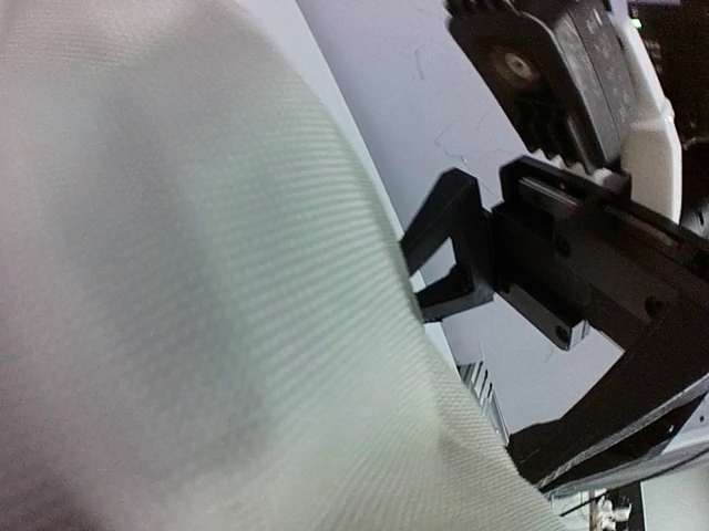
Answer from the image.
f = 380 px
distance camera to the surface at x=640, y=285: 3.3 in
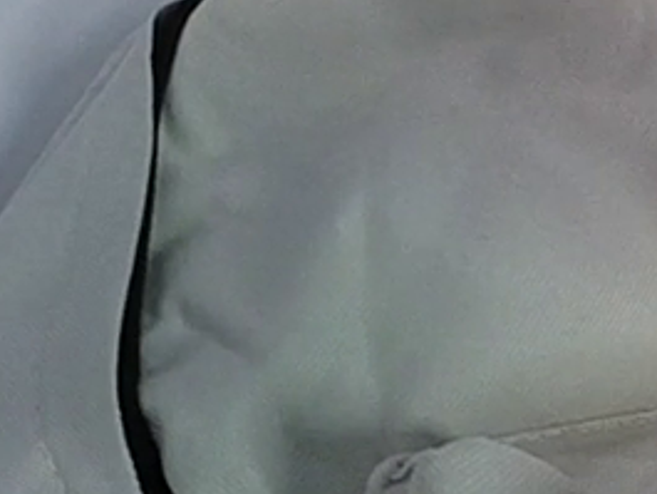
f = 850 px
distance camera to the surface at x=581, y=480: 5.2 in
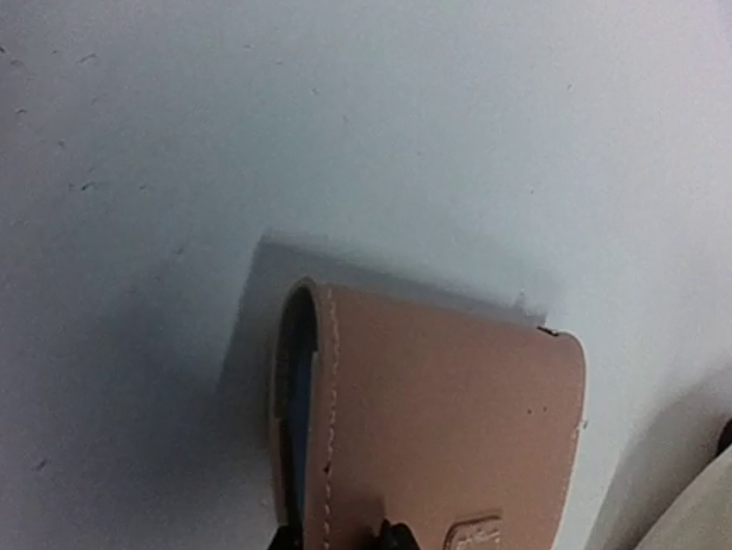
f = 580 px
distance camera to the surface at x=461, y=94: 6.0 in
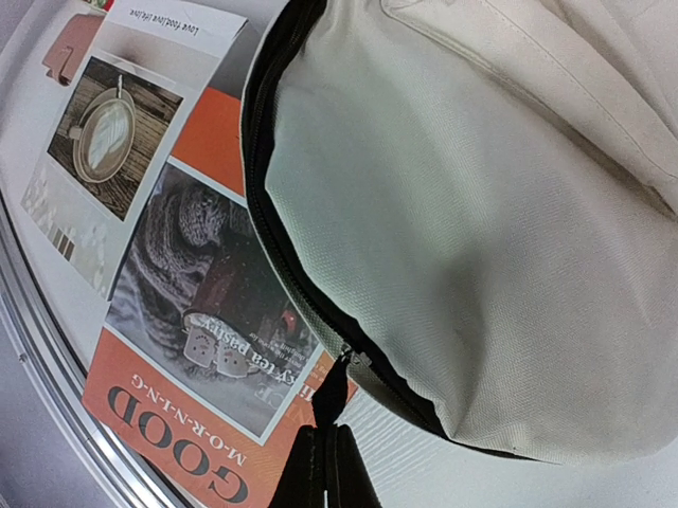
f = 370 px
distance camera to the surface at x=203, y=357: 8.5 in
